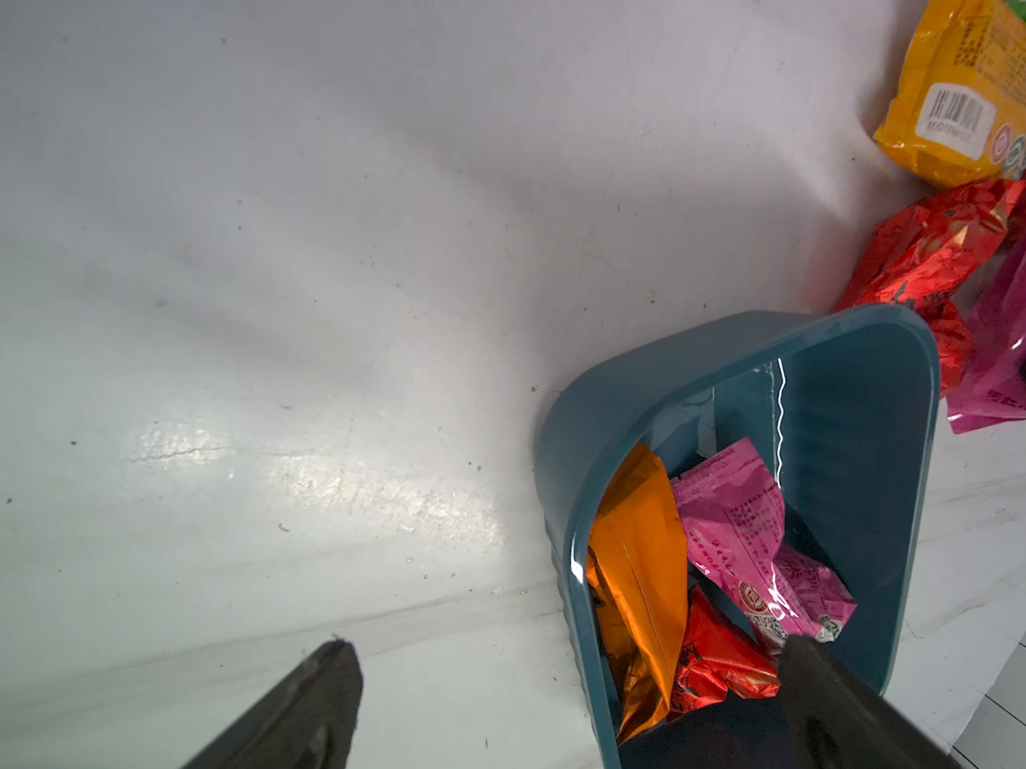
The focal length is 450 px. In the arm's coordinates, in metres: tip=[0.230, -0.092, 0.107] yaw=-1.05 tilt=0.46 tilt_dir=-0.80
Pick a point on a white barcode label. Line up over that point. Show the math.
White barcode label: pixel (954, 123)
Where the gripper would land: (443, 464)
Gap right in the picture ≈ 0.213 m
Gap up in the picture ≈ 0.116 m
Picture right, in the arm's axes = (cos(yaw), sin(yaw)) = (cos(-1.05), sin(-1.05)) = (0.498, -0.867)
Picture up, in the arm's axes = (-sin(yaw), cos(yaw)) = (0.867, 0.498)
Move = gap right × picture right + gap up × picture up = 0.213 × (0.498, -0.867) + 0.116 × (0.867, 0.498) = (0.207, -0.127) m
New position = tip + move = (0.230, -0.092) + (0.207, -0.127) = (0.437, -0.219) m
Distance to move = √(0.207² + (-0.127)²) = 0.243 m
Lined up to begin with (within 0.02 m)? 0.243 ≥ 0.02, so no
